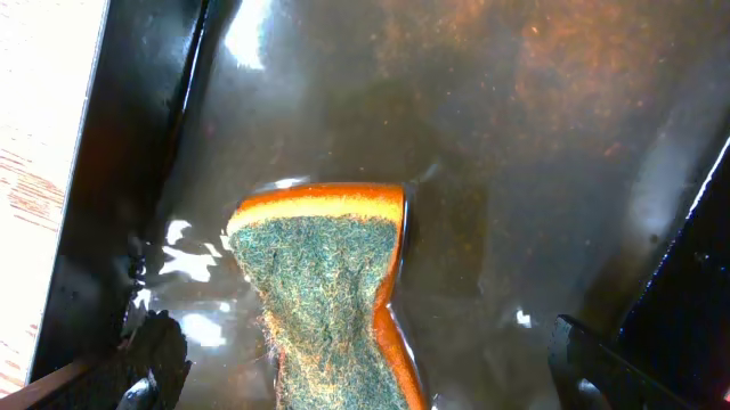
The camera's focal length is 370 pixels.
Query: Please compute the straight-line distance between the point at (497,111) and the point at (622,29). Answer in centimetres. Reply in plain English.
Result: About 4.5 centimetres apart.
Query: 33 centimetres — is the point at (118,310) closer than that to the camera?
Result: yes
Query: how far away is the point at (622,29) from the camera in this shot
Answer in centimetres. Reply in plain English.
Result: Approximately 11.6 centimetres.
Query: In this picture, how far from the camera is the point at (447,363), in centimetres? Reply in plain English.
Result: That's 14.2 centimetres.
